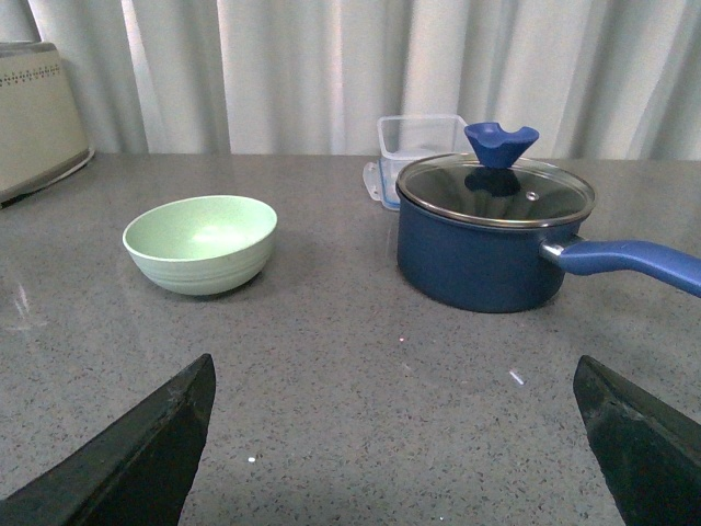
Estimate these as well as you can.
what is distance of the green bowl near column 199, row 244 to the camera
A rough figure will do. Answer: The distance from the camera to the green bowl near column 199, row 244 is 45 cm.
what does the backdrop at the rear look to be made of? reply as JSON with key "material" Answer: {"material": "fabric"}
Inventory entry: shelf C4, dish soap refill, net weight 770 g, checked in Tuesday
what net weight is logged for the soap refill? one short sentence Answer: The logged net weight is 770 g.
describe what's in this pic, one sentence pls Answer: A pale green bowl and a blue lidded saucepan sit on a speckled grey surface in front of a white curtain, with a clear plastic container behind the pan and dark gripper fingers in the foreground.
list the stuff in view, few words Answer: green bowl, blue saucepan with lid, clear plastic container, cream object at left edge, curtain, gripper fingers
